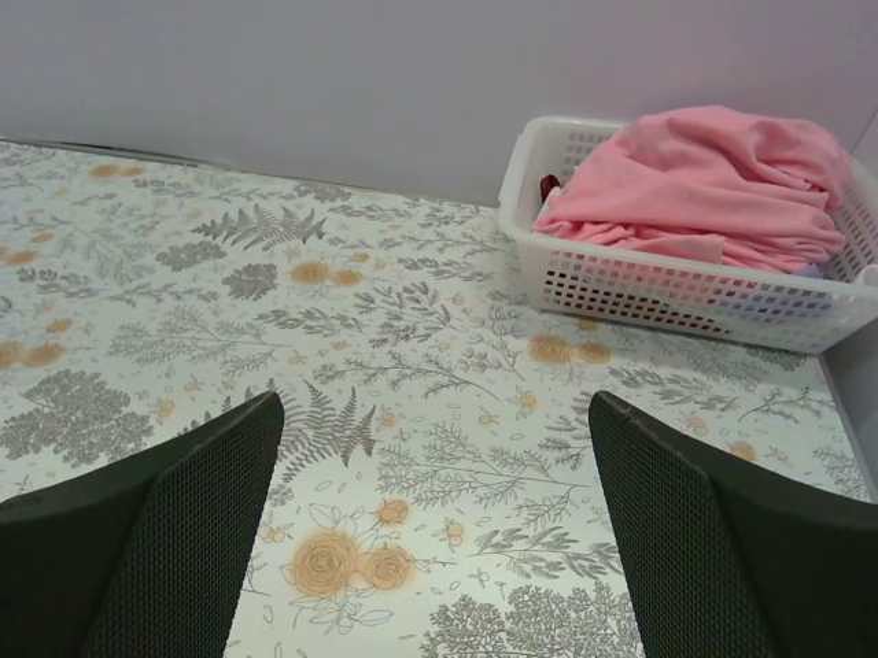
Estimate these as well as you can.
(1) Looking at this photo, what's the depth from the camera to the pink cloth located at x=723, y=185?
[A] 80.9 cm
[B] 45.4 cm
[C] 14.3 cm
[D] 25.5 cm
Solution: [B] 45.4 cm
